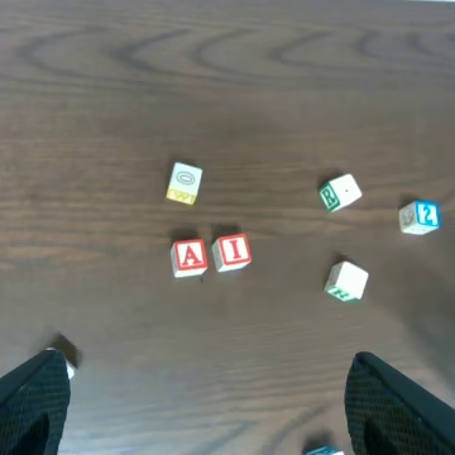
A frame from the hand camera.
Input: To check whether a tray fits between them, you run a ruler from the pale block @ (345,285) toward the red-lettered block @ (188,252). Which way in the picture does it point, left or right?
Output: Left.
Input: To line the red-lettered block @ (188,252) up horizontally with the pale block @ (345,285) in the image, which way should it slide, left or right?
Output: Right.
